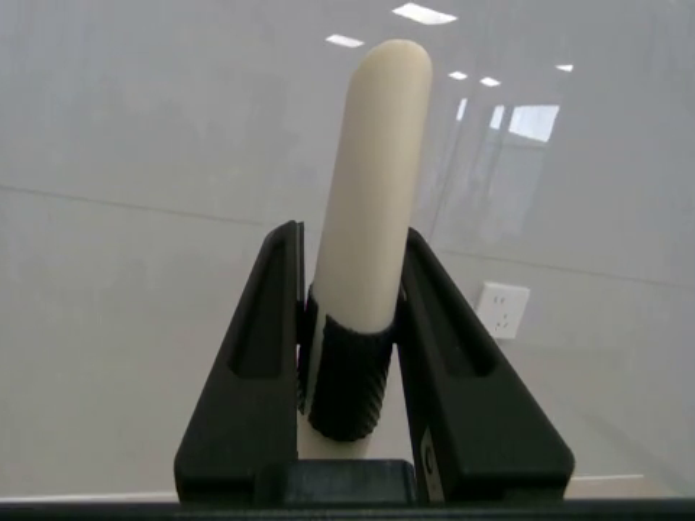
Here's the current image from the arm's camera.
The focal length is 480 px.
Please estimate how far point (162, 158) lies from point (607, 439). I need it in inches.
I'd say 36.4 in.
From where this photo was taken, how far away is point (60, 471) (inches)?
I'd say 21.0 in.
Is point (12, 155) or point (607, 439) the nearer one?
It looks like point (12, 155) is nearer.
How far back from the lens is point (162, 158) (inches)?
Roughly 19.0 in.
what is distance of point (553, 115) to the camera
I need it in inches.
It's about 24.9 in away.
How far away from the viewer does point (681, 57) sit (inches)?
Looks like 26.2 in.
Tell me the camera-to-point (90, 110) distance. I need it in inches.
Roughly 17.5 in from the viewpoint.
